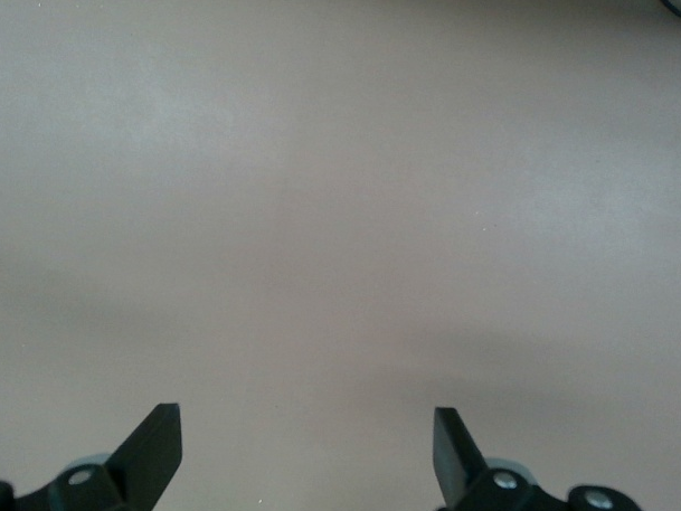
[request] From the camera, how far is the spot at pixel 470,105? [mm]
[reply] 533
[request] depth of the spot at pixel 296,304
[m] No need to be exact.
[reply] 0.56
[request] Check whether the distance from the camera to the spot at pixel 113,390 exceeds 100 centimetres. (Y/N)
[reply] N
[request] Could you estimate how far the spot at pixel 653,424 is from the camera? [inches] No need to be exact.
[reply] 23
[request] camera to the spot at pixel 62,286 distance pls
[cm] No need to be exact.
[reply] 56
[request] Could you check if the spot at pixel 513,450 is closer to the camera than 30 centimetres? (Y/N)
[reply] N
